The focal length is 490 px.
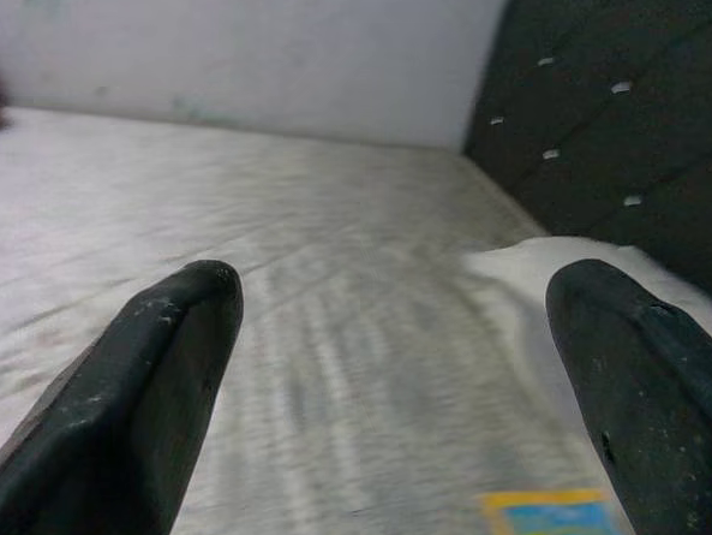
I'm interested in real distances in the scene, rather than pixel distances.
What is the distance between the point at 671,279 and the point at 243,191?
2.601ft

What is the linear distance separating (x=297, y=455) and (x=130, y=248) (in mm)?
468

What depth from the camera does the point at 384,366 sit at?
676mm

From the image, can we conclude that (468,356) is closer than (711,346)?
No

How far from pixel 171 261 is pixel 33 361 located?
25.4 cm

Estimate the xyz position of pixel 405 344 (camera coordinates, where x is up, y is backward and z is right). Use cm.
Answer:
(-11.2, -72.1, 7.1)

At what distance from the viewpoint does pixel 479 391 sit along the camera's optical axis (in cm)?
66.8

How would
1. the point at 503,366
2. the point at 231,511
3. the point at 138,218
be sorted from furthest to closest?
the point at 138,218 → the point at 503,366 → the point at 231,511

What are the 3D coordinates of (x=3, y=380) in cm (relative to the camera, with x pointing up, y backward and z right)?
(-12.7, -55.7, -39.7)

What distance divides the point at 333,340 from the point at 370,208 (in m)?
0.449

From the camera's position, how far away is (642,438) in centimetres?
7.2

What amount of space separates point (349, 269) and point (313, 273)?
6.8cm

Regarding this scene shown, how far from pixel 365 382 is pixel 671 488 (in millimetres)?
590

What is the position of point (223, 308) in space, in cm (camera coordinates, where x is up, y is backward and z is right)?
(-0.8, -9.5, -2.6)

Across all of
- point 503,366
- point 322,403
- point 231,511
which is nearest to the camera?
point 231,511

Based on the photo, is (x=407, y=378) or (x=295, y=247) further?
(x=295, y=247)

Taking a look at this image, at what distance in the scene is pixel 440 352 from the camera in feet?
2.362

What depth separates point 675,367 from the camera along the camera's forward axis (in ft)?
0.214

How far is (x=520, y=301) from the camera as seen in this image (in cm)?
68.9

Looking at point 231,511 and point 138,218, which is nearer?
point 231,511

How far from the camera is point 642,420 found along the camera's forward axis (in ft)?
0.235

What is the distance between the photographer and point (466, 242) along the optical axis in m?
1.018

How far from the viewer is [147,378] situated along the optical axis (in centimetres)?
6.4
